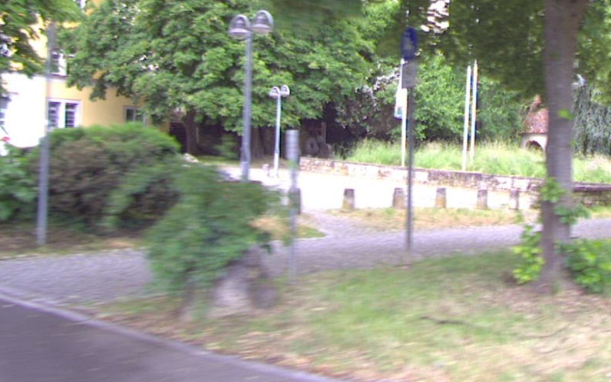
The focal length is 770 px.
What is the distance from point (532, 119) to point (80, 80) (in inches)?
1163

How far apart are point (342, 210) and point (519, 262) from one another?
8102 millimetres

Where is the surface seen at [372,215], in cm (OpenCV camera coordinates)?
(136, 47, 1538)

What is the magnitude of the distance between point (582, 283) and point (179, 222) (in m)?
3.81

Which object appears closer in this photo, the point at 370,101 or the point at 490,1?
the point at 490,1

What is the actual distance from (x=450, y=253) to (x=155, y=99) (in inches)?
1230

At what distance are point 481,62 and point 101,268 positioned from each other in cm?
622

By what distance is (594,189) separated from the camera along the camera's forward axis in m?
22.1

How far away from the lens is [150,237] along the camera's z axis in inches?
247

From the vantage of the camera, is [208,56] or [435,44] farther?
[208,56]

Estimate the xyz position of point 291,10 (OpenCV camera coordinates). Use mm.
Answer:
(-101, -1454, 6424)

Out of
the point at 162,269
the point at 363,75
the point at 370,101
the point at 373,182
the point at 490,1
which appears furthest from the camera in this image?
the point at 370,101

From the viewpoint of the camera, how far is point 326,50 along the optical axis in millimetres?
38923

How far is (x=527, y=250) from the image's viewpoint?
7.43 metres

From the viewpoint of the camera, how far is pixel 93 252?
10.0 metres

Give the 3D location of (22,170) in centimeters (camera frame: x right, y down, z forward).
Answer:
(-387, -29, 1107)

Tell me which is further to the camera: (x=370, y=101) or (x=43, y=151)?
(x=370, y=101)

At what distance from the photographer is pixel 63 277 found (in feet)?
27.4

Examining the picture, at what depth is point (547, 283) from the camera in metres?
7.20

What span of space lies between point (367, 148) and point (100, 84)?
54.8 ft

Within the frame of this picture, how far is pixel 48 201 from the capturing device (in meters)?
11.4

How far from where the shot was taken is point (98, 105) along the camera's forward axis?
48530 mm

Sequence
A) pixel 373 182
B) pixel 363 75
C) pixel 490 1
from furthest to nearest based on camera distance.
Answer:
pixel 363 75 > pixel 373 182 > pixel 490 1
